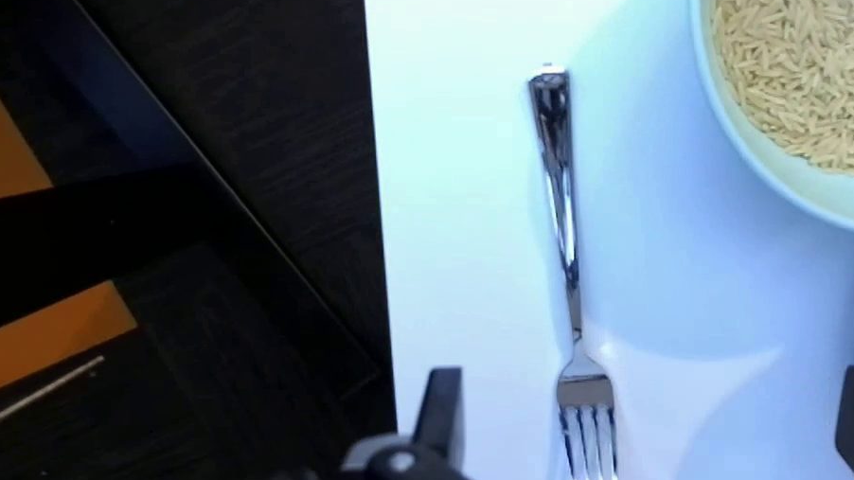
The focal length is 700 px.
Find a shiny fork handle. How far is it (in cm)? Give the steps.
Position in the image: (552, 80)
Edges: (546, 65), (575, 340)
Size in the image = √((575 - 546)² + (340 - 65)²) = 277 px
Physical size ≈ 11.2 cm
Distance = focal length × physical size / size in the image = 700 × 11.2 / 277 = 28.3 cm
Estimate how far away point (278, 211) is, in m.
0.945
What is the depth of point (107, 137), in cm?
92.6
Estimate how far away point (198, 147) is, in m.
0.926
